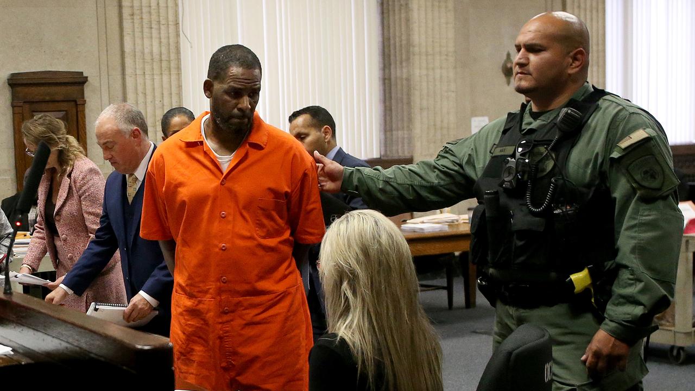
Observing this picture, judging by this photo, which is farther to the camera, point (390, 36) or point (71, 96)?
point (390, 36)

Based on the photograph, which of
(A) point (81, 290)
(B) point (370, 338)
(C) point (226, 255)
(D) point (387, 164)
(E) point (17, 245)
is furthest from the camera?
(D) point (387, 164)

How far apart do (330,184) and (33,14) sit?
247 inches

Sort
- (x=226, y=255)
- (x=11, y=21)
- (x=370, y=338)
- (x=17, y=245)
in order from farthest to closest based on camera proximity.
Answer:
1. (x=11, y=21)
2. (x=17, y=245)
3. (x=226, y=255)
4. (x=370, y=338)

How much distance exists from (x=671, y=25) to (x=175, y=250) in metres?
11.3

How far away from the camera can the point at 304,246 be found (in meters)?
2.71

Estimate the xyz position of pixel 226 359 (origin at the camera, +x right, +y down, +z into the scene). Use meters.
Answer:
(-0.38, 0.51, 2.48)

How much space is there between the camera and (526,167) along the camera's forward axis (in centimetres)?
235

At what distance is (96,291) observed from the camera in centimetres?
377

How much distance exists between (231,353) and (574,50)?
55.5 inches

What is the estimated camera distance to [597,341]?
2176mm

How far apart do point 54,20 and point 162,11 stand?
1.07m

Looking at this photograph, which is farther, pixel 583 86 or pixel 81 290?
pixel 81 290

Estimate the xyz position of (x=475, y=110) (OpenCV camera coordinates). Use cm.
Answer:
(171, -113, 1052)

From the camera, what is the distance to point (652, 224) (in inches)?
84.8

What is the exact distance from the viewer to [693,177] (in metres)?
11.9

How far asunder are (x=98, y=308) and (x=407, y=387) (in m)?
1.45

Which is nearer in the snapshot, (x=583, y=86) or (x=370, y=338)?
(x=370, y=338)

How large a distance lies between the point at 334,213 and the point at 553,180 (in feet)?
4.79

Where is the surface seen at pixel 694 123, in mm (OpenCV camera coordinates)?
(5466, -1133, 12453)

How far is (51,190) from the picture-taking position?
4.07 m

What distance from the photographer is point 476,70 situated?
413 inches

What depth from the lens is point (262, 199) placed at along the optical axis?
2461 mm
